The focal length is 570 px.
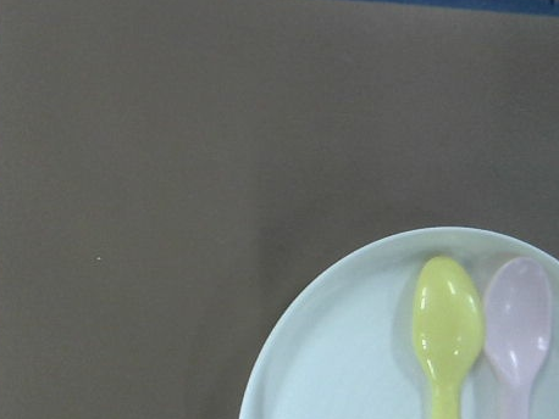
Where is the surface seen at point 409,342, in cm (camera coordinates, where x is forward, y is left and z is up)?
(25.0, -5.6, -5.8)

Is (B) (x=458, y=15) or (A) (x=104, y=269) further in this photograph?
(B) (x=458, y=15)

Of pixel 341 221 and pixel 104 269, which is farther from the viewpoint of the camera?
pixel 341 221

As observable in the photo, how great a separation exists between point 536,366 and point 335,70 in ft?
0.509

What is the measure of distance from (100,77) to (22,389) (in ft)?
0.427

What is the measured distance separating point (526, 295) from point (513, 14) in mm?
135

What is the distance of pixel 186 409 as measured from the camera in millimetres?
231

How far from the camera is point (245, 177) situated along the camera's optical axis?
0.245 meters

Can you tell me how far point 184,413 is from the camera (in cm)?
23.1

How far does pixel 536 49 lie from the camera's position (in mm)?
284

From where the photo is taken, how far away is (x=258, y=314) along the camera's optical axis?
0.242 m

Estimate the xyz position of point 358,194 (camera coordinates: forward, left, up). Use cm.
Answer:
(25.7, -3.5, 0.7)

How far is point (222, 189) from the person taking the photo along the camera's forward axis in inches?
9.53

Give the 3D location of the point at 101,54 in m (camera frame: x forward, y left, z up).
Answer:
(0.234, 0.074, 0.065)

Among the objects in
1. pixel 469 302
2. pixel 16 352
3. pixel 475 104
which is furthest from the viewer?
pixel 475 104

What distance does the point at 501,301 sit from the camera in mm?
251

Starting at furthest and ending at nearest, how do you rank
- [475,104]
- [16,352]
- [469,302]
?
1. [475,104]
2. [469,302]
3. [16,352]

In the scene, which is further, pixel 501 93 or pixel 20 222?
pixel 501 93

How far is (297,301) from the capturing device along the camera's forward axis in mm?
228

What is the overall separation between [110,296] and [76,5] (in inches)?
4.83

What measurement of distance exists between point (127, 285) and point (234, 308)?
4.6 centimetres

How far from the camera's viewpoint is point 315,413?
0.783 ft

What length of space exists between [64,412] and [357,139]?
16.9cm
